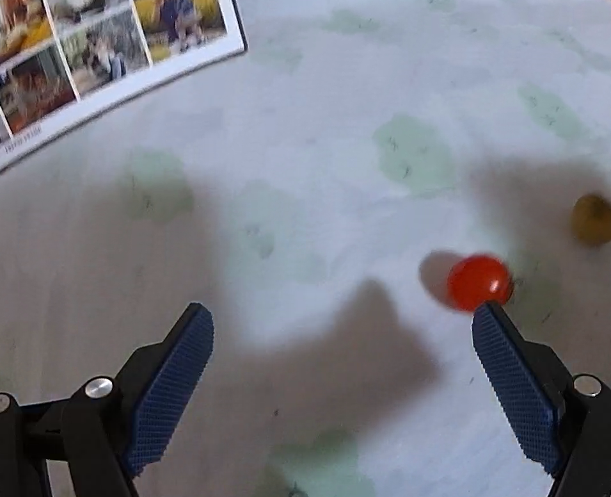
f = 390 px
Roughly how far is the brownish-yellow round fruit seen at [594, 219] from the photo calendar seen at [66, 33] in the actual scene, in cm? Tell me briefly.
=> approx 36.5 centimetres
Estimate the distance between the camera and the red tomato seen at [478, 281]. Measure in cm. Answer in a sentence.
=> That's 14.3 centimetres.
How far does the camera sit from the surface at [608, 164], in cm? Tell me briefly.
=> About 19.8 centimetres.
